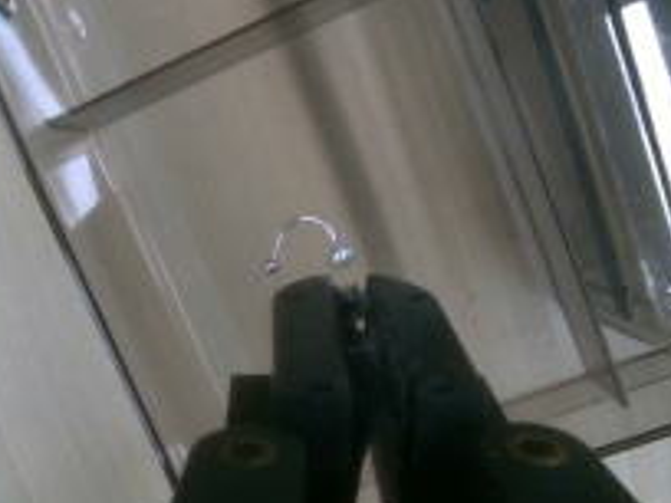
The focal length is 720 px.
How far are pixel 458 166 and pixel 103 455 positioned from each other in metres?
0.129

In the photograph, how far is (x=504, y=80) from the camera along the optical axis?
0.191 m

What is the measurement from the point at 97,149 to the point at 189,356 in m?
0.062

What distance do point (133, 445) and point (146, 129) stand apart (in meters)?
0.089

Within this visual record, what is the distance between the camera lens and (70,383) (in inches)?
7.73

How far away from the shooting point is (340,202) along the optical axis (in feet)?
0.633

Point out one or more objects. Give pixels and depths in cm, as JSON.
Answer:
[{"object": "hook", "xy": [343, 254], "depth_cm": 19.5}]

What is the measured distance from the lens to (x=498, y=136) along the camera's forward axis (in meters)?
0.193

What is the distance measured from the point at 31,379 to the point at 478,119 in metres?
0.142

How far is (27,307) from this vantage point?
193 mm

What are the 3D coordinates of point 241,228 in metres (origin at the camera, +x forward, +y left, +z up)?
(0.193, 0.026, 0.006)

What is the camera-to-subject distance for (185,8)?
0.184 meters

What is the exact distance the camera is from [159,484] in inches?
7.94

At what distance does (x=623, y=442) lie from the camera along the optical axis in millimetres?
207

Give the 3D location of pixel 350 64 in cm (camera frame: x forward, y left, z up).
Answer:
(18.8, -0.3, 4.8)
